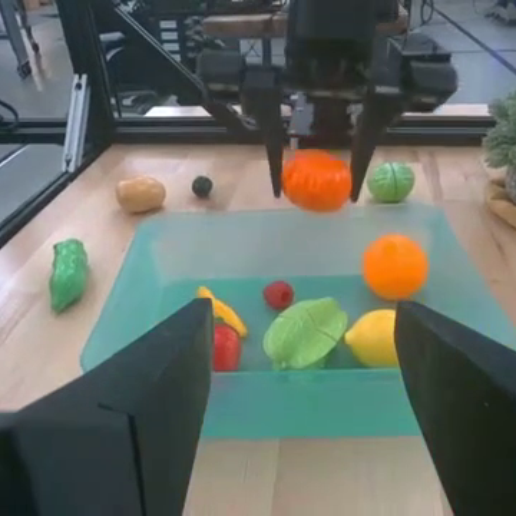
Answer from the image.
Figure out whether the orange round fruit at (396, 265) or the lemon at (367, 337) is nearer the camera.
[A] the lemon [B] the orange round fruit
[A]
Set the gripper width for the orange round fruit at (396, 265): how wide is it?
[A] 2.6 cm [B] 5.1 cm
[B]
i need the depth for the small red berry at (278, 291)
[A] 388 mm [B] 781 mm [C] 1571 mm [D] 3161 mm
[A]
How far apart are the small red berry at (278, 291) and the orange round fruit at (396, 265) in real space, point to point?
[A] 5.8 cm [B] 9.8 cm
[B]
